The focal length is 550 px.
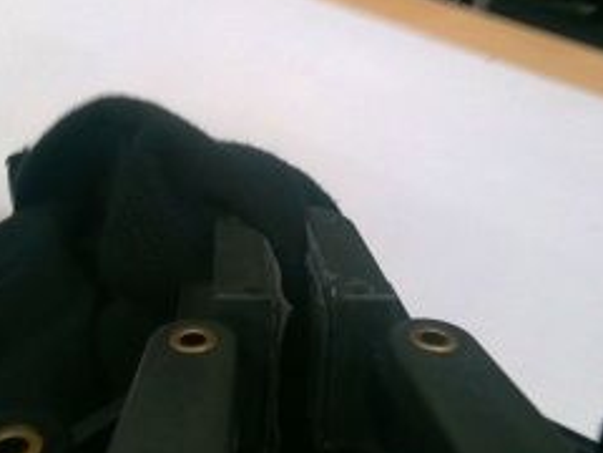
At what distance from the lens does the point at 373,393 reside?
0.07 meters

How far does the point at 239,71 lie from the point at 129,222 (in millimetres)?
228

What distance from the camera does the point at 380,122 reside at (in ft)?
0.98

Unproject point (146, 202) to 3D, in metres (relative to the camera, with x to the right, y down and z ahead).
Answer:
(-0.031, -0.005, 0.105)

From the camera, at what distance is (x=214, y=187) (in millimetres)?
108

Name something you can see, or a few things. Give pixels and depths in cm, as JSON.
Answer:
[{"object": "fabric", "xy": [167, 190], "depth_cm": 10.8}]

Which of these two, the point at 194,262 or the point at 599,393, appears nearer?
the point at 194,262

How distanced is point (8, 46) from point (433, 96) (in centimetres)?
24.9

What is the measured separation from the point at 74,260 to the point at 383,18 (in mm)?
345

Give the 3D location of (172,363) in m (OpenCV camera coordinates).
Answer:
(-0.015, 0.016, 0.063)

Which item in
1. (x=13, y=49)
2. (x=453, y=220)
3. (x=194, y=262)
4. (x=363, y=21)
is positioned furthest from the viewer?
(x=363, y=21)

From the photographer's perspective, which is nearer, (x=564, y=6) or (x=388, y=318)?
(x=388, y=318)

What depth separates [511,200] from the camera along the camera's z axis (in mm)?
270

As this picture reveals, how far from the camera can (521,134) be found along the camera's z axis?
12.08 inches

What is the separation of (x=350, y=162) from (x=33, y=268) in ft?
0.56

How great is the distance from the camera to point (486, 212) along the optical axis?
26.2 cm

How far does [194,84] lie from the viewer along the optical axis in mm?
299

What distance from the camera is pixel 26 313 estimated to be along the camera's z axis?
0.416 ft
